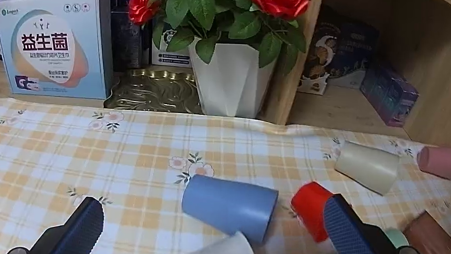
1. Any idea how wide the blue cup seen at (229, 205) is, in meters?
0.059 m or so.
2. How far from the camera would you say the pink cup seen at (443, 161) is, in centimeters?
Looks like 41.7 cm.
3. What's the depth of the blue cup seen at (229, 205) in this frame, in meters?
The camera is 0.287 m from the blue cup seen at (229, 205).
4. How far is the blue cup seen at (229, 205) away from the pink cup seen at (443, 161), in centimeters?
Roughly 48.9 cm.
